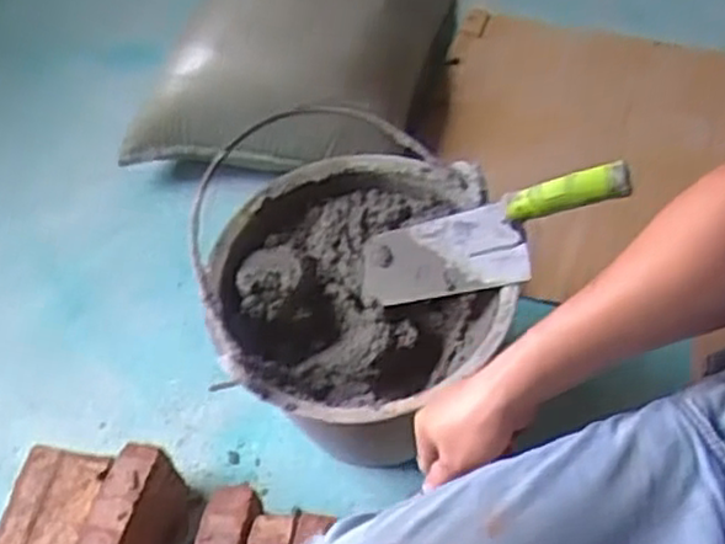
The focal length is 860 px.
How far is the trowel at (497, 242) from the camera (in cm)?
87.9
